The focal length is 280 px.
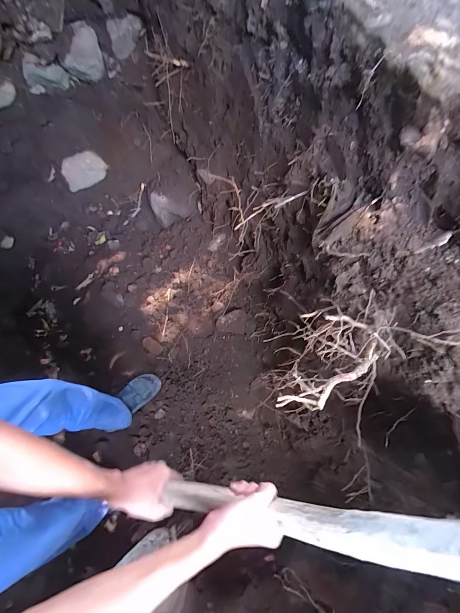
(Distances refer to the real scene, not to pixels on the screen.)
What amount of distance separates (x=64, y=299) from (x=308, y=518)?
4.194 ft

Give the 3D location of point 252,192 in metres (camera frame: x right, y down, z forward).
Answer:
(0.074, -0.366, 0.917)

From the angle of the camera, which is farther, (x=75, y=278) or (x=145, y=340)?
(x=75, y=278)

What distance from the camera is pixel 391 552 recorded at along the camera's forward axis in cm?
31.4

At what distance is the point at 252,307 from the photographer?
1.03 meters

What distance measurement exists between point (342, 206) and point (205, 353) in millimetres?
693

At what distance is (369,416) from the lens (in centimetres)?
59.8

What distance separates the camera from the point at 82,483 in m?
0.43

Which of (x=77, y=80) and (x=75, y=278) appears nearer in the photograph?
(x=77, y=80)

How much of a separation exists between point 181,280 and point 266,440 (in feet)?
2.25

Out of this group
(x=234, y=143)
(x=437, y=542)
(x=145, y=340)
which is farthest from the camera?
(x=145, y=340)

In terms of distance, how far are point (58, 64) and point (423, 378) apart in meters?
1.42

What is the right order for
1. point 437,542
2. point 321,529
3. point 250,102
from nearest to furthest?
point 437,542 → point 321,529 → point 250,102

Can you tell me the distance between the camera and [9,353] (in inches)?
43.49

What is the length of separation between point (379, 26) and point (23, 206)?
137.6 cm

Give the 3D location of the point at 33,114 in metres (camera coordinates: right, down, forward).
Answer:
(-0.743, -0.723, 1.074)

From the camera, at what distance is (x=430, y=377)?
0.50 meters

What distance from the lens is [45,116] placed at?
109.2cm

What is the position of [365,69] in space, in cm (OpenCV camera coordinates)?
(27.8, -48.7, 58.5)

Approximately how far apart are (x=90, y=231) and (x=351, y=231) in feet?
3.86

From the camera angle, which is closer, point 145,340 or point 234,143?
point 234,143

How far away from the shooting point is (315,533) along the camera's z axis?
35.7 centimetres

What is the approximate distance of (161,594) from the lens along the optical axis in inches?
13.17
